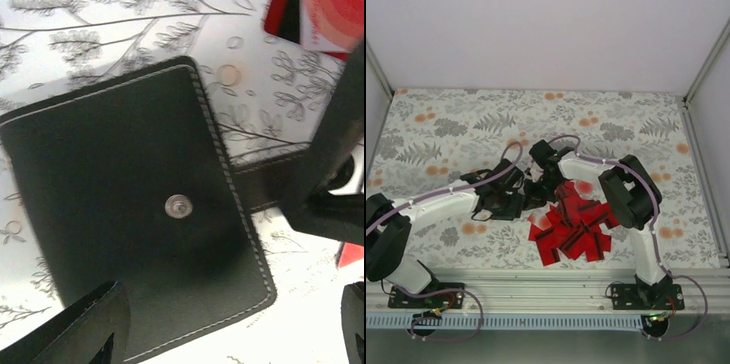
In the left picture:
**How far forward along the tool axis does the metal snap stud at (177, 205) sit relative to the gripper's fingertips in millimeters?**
38 millimeters

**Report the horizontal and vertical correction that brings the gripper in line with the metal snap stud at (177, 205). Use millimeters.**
23 millimeters to the left, then 10 millimeters up

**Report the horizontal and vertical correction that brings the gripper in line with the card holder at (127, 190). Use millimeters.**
41 millimeters to the left, then 16 millimeters up

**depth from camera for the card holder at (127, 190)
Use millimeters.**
123 millimeters

